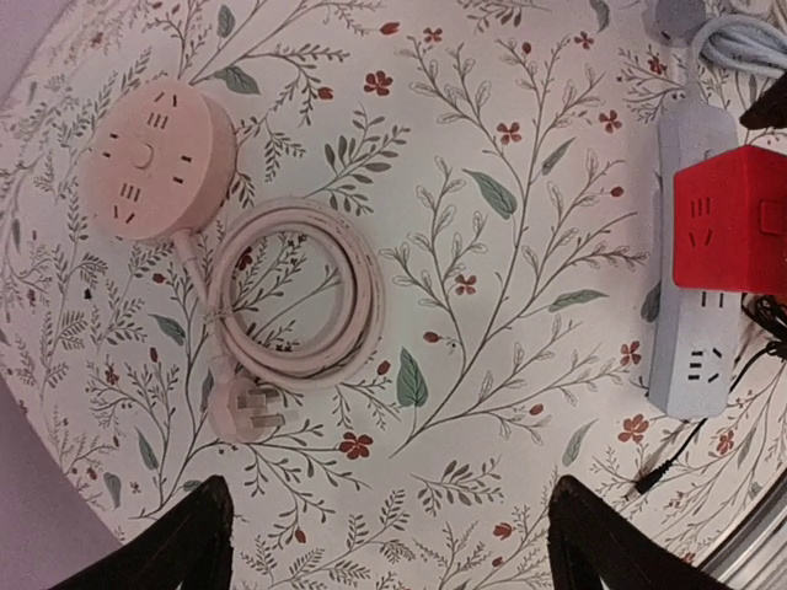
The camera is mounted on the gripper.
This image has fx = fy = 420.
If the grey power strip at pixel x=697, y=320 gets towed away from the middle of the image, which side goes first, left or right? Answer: right
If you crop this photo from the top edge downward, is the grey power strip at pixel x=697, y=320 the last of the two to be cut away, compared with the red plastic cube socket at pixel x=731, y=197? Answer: yes
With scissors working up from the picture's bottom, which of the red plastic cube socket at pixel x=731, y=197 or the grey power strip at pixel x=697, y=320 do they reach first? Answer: the grey power strip
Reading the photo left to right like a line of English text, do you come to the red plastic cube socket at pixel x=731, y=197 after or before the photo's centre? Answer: after
